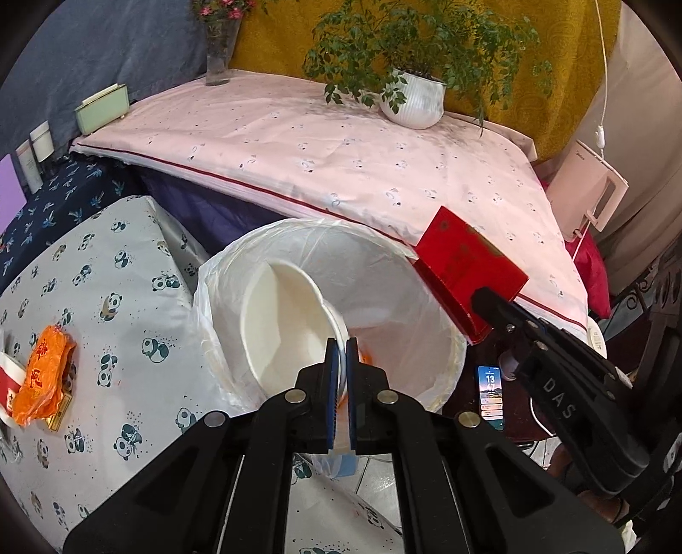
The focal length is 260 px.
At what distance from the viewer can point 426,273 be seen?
178mm

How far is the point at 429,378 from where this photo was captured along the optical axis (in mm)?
236

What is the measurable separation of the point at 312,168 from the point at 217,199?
0.36 meters

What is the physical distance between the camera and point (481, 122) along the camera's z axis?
443 mm

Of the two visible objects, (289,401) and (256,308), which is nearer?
(289,401)

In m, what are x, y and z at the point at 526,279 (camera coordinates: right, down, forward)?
(0.108, 0.002, 0.127)

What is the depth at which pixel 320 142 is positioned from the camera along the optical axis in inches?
16.04

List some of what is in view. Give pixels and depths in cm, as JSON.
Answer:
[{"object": "bin", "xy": [222, 290], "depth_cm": 23.6}, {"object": "paper cup", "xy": [290, 324], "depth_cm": 14.5}]

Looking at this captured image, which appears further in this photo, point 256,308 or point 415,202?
point 415,202

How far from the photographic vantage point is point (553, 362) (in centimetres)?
7.6

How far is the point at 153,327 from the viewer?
204 mm

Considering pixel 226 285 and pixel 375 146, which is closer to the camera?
pixel 226 285

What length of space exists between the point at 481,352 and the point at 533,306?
0.32m

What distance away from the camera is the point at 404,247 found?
294 millimetres

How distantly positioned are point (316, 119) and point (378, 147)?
164 millimetres

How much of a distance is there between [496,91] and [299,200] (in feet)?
1.80

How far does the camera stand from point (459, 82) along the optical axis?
346 millimetres

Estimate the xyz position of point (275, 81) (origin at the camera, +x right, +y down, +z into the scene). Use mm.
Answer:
(-242, -711, 736)
